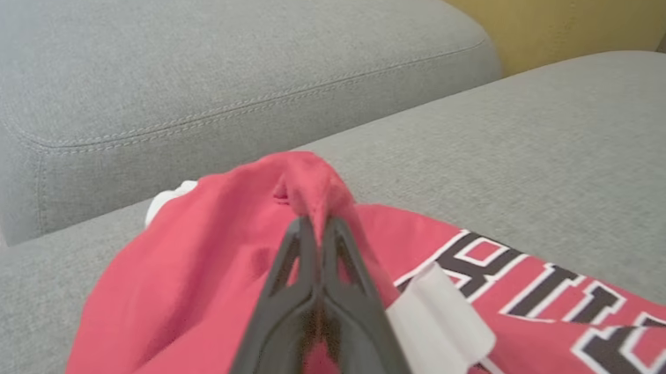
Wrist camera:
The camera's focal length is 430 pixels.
From this vantage point, how far off is the point at (378,231) in m?
0.173m
So which is further, the point at (548,173) or the point at (487,319)?
the point at (548,173)
the camera and the point at (521,122) less than 0.12m apart? True or false?
false
Can you measure the point at (548,173) to the point at (447,47) in m?
0.289m
At what distance from the camera does the point at (558,253) appear in m?
0.187m
